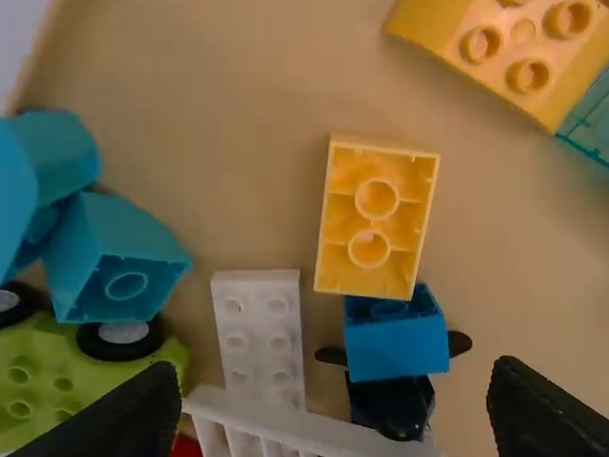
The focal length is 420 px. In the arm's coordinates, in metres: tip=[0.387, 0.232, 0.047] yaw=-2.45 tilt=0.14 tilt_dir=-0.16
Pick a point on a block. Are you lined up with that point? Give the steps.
Block: pixel (524, 32)
Going straight down, the gripper lands at: (346, 288)
Offset right in the image ≈ 0.048 m
Offset up in the image ≈ 0.076 m
Image right, in the arm's axes = (cos(yaw), sin(yaw)) = (cos(-2.45), sin(-2.45)) = (-0.770, -0.638)
Image up, in the arm's axes = (-sin(yaw), cos(yaw)) = (0.638, -0.770)
Move = offset right × image right + offset up × image up = 0.048 × (-0.770, -0.638) + 0.076 × (0.638, -0.770) = (0.012, -0.089) m
Target = tip + move = (0.387, 0.232) + (0.012, -0.089) = (0.399, 0.143) m
Length of the move = √(0.012² + (-0.089)²) = 0.090 m
Lined up (within 0.02 m)? 0.090 ≥ 0.02, so no
